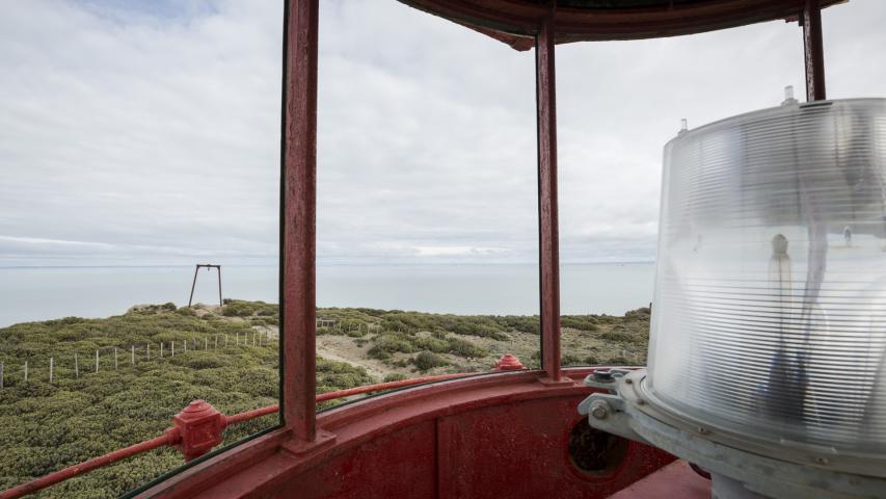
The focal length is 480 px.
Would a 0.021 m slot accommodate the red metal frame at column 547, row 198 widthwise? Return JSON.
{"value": false}
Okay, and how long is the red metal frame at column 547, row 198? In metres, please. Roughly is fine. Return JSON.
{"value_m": 1.2}
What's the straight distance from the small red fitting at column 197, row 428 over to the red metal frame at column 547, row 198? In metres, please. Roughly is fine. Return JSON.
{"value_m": 1.1}
